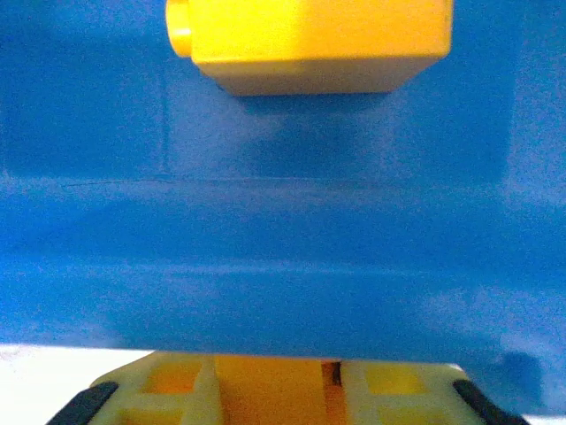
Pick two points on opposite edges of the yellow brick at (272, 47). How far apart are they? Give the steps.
True size ≈ 4.2 cm
Endpoints: (172, 47), (450, 47)
Size in pixels = 450 − 172 = 278 px
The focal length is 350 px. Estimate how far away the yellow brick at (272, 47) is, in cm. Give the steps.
Depth = focal length × true size ÷ size in pixels = 350 × 4.2 ÷ 278 = 5.3 cm
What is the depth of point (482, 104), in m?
0.08
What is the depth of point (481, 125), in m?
0.08
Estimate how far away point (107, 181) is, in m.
0.09
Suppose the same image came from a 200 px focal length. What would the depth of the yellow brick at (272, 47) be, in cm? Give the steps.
Depth = focal length × true size ÷ size in pixels = 200 × 4.2 ÷ 278 = 3.0 cm
